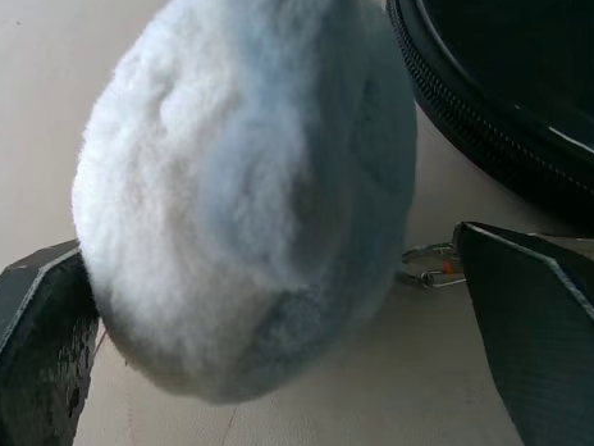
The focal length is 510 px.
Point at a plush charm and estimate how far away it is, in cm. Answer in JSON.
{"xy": [245, 183], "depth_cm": 5.8}
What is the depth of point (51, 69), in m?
0.166
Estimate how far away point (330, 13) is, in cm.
6.0
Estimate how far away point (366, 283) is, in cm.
6.7
